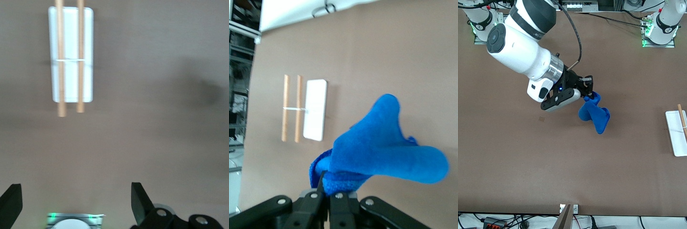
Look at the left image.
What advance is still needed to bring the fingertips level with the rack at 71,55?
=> About 339 mm.
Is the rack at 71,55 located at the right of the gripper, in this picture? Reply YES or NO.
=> NO
